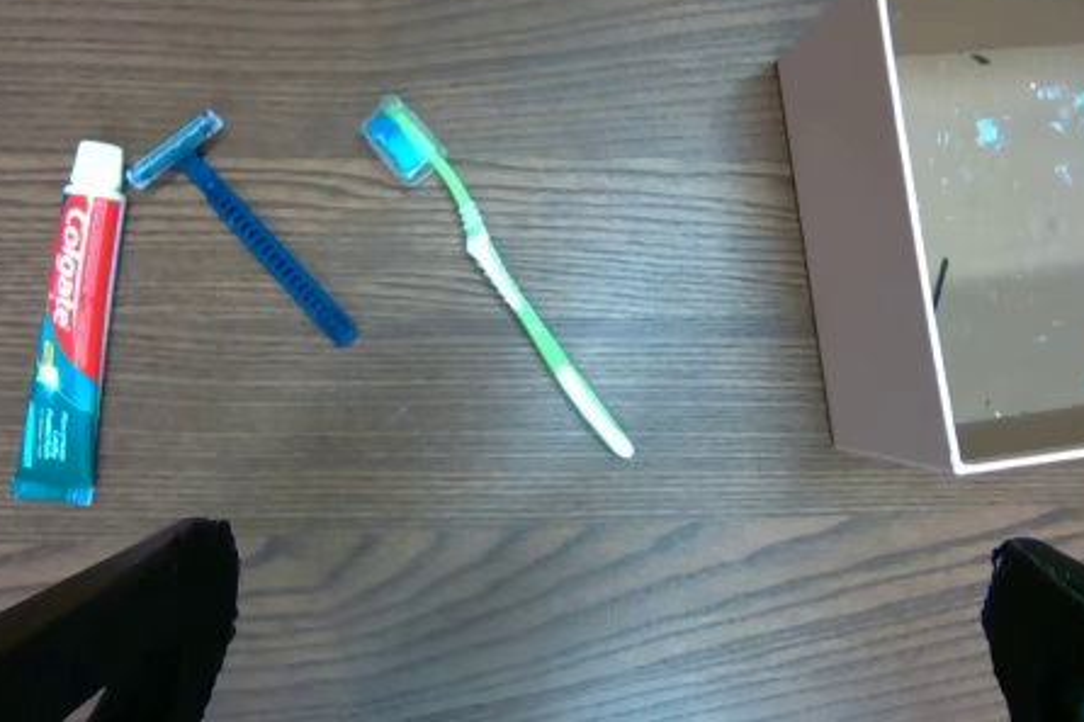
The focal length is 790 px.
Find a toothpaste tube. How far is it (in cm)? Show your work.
Pixel: (57, 458)
Edge pixels: (51, 503), (90, 143)
Size in the image = √((90 - 51)² + (503 - 143)²) = 362 px
True size ≈ 14.5 cm
Distance = focal length · true size / size in the image = 790 · 14.5 / 362 = 31.6 cm
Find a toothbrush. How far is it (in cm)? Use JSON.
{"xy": [397, 134], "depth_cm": 34.1}
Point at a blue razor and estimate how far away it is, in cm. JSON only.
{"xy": [176, 154], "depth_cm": 32.5}
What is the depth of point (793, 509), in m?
0.356
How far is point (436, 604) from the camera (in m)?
0.332
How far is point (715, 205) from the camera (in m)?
0.368
